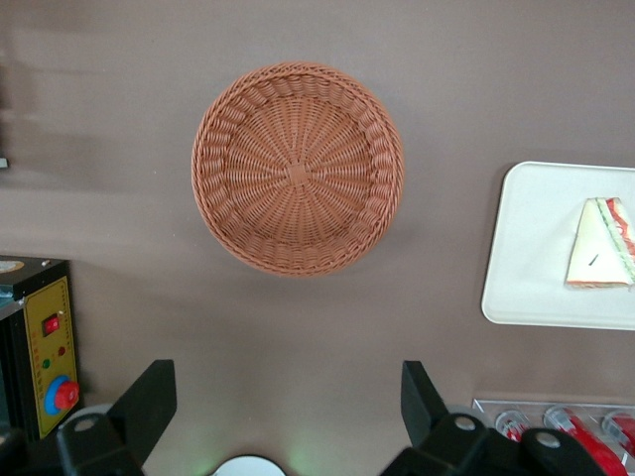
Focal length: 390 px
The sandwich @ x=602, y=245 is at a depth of 55.6 centimeters.
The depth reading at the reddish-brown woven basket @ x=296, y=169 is 56.4 centimeters.
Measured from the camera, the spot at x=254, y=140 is 55.6 centimeters away.
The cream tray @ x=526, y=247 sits 61.2 centimeters from the camera.
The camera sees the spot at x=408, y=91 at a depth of 55.5 centimeters.
